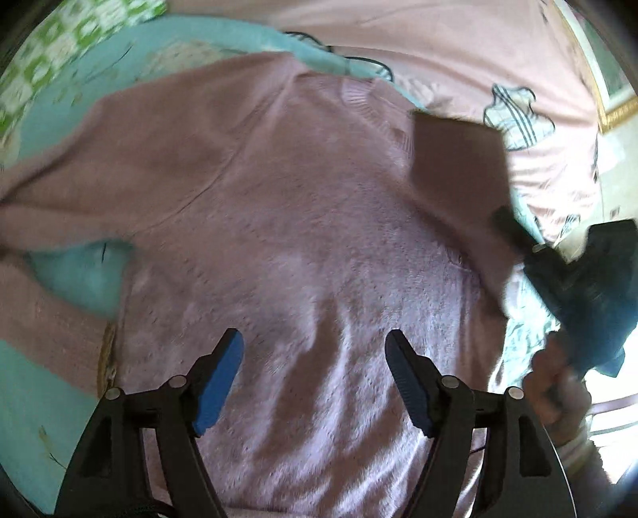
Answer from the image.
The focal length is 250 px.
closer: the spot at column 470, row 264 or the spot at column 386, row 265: the spot at column 386, row 265
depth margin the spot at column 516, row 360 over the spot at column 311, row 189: 127 millimetres
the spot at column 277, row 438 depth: 131 millimetres
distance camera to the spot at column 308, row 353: 156 millimetres
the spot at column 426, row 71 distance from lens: 203 millimetres
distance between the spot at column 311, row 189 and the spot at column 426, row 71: 228 millimetres
